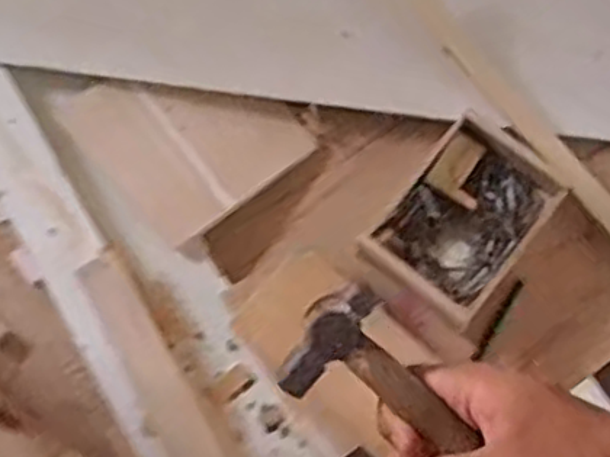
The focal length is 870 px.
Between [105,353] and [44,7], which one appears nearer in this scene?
[105,353]

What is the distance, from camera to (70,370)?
27.00 inches

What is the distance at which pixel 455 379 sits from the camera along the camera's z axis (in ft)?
1.40

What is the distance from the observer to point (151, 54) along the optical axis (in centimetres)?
74.7

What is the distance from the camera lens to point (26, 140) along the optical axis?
2.335ft

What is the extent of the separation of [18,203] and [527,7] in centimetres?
45.6

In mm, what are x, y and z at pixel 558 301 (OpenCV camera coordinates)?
(203, 58, 696)

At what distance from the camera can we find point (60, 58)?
74.1 cm

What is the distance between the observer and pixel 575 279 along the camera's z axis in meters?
0.69

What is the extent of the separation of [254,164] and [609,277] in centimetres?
29.9

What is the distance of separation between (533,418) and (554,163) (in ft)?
1.11

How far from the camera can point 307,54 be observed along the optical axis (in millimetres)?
742

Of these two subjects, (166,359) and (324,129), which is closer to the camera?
(166,359)

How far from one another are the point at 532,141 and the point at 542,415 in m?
0.35

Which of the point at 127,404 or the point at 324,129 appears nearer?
the point at 127,404

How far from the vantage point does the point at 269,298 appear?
67.3 cm

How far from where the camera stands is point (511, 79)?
710mm

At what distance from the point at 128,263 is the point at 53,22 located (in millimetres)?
228

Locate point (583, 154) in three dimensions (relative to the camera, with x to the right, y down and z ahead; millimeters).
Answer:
(229, -61, 704)

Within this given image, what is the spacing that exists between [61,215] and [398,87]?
0.29m

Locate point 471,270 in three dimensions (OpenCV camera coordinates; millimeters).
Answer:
(130, 32, 681)
